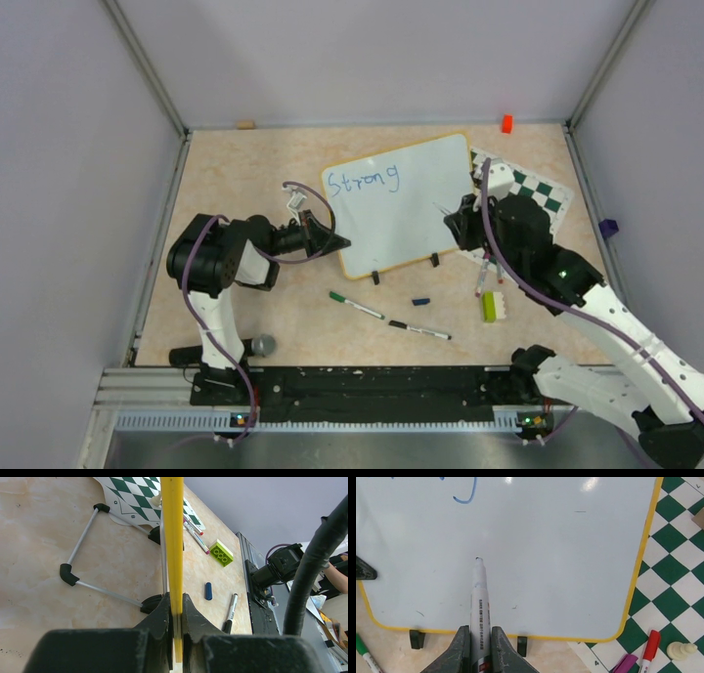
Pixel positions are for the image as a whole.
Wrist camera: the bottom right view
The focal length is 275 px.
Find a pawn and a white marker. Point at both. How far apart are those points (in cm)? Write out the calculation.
Pawn: at (680, 650), depth ≈ 34.4 cm
White marker: at (480, 607), depth ≈ 13.7 cm
Offset across the image ≈ 25.3 cm
Depth offset = 34.4 − 13.7 = 20.7 cm
Straight-line distance = √(offset across the image² + depth offset²) = √(25.3² + 20.7²) = 32.7 cm
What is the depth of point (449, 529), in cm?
31.2
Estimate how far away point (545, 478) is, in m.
0.270
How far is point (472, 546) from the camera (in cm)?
31.9
